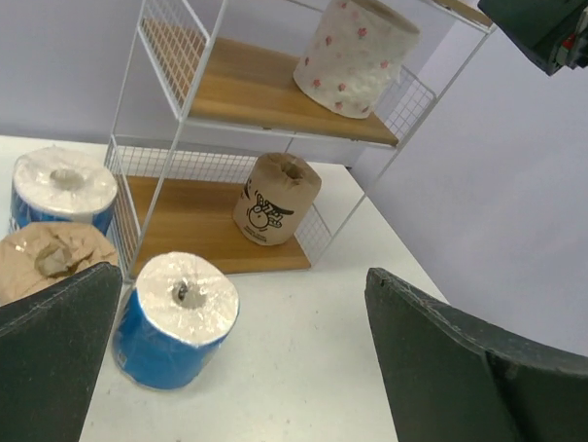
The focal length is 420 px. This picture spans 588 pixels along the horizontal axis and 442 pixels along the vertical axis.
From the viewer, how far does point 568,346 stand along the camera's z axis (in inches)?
27.66

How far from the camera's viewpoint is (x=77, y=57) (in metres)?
0.559

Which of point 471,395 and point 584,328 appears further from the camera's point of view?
point 584,328

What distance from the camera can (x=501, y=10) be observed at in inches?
14.33

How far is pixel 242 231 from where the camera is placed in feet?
2.147

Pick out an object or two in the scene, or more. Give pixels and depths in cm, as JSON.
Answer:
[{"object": "brown roll", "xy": [51, 262], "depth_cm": 35.9}, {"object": "blue roll", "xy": [177, 320], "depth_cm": 38.7}]

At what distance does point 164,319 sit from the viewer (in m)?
0.380

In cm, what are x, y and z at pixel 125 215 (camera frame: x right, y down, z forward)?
(-21.5, -0.7, 52.0)

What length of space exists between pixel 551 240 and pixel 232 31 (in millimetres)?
614

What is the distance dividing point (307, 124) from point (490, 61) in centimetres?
50.3

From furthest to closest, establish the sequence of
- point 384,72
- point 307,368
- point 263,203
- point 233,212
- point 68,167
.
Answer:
point 233,212 > point 263,203 > point 307,368 > point 384,72 > point 68,167

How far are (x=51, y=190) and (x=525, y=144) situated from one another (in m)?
0.731

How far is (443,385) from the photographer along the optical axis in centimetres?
9.1

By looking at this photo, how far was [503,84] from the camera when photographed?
0.776 meters

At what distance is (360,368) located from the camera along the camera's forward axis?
0.593 metres

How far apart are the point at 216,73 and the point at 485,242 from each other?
59.3 cm

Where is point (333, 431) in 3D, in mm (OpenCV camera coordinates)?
(46, 251, 503)

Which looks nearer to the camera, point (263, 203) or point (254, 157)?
point (263, 203)
